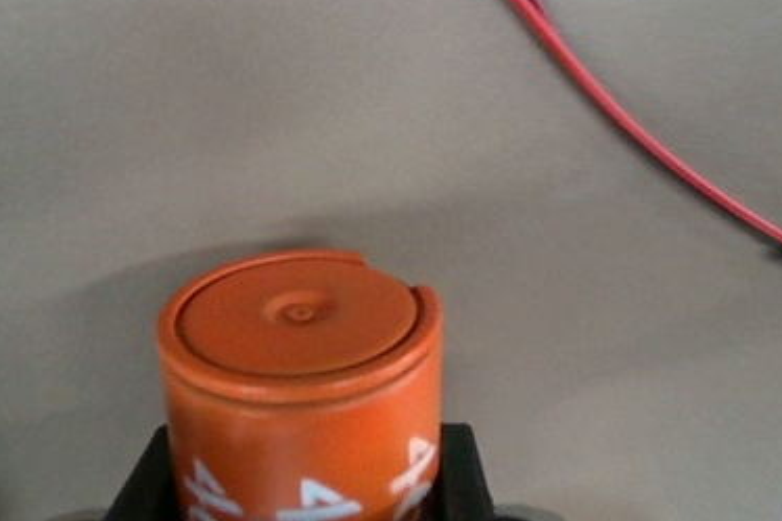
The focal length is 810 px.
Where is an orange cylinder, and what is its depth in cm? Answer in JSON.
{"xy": [302, 356], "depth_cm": 12.3}
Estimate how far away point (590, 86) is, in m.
0.163
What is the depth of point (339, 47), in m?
0.155
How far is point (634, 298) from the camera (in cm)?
18.3
